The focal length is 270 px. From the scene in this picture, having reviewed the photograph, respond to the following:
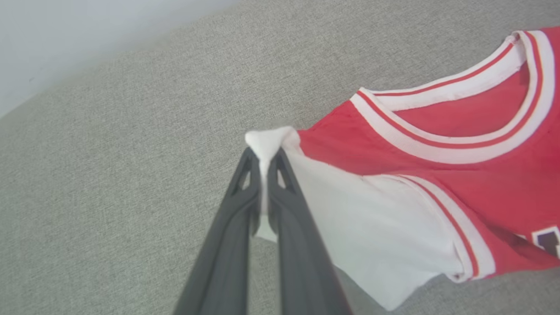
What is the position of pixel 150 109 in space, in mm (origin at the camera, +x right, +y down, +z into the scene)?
(-125, -46, 252)

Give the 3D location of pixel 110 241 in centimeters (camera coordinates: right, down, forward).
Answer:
(-13.5, 6.7, 21.3)

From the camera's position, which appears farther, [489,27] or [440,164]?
[489,27]

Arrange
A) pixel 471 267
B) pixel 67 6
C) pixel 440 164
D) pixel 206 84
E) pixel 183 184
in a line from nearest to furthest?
pixel 471 267
pixel 440 164
pixel 183 184
pixel 206 84
pixel 67 6

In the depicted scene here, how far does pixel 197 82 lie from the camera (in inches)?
10.07

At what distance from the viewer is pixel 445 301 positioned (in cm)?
17.4

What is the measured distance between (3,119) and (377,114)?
40.9 cm

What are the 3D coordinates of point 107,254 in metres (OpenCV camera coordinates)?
(-0.135, 0.076, 0.209)

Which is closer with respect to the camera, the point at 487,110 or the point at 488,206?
the point at 488,206

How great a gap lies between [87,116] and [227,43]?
0.163 m

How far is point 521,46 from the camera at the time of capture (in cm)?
21.2

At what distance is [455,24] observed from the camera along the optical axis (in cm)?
23.6

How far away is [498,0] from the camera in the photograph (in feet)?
0.787

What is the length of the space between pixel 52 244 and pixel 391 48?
0.338m

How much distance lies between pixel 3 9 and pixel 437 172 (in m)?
0.557

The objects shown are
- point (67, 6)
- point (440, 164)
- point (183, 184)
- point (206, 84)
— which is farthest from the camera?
point (67, 6)

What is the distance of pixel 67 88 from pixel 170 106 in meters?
0.144

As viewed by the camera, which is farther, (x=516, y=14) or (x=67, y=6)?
(x=67, y=6)

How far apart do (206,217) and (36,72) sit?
1.544ft

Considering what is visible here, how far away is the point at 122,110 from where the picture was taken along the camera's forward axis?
258mm

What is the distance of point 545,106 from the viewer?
0.188 m

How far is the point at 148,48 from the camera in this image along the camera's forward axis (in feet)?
0.951

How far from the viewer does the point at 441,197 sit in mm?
168
